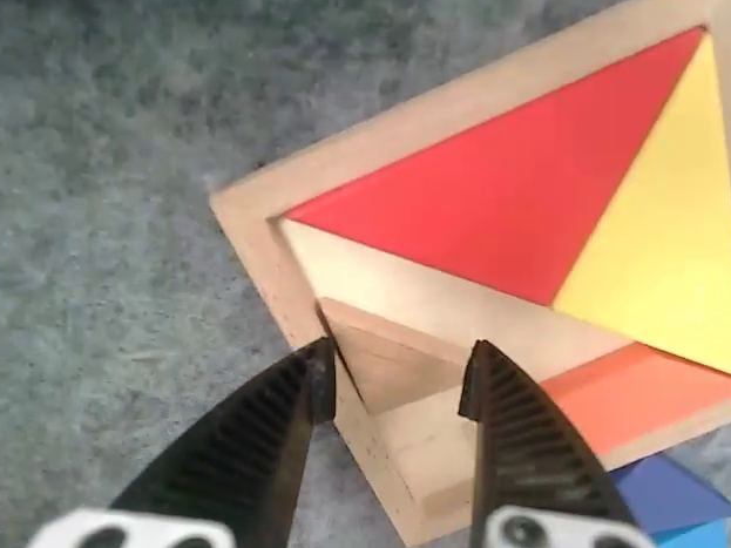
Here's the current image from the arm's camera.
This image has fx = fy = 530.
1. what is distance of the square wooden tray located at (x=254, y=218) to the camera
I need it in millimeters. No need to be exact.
117
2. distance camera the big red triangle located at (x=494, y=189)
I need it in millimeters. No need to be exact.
123
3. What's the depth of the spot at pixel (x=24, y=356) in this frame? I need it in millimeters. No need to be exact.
132
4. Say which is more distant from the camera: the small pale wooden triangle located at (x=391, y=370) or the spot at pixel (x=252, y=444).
small pale wooden triangle located at (x=391, y=370)
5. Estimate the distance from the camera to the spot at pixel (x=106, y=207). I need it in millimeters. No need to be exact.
120
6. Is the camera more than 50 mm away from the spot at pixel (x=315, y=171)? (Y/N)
Y
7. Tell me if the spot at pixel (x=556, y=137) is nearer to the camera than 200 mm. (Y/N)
Y
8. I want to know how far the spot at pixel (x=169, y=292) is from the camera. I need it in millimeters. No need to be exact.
131
